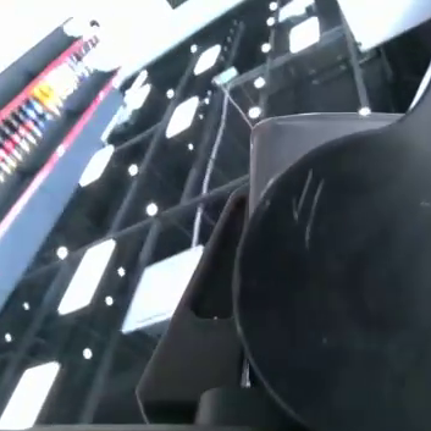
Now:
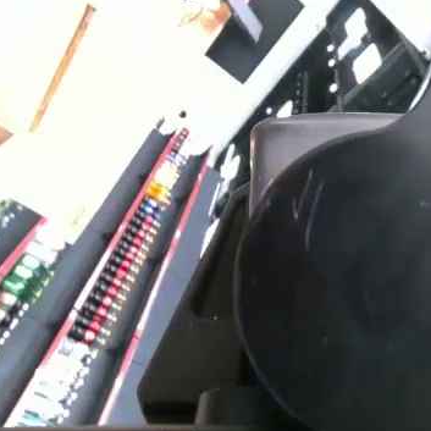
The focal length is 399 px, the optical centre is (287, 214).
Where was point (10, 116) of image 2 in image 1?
out of view
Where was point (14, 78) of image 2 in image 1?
out of view
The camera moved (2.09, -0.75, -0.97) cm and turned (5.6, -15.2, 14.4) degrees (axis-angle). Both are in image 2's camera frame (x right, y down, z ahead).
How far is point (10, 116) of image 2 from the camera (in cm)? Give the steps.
In image 1: out of view, so can't triangulate
Estimated depth ≈ 78.1 cm
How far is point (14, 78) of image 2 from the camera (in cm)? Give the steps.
In image 1: out of view, so can't triangulate
Estimated depth ≈ 74.2 cm
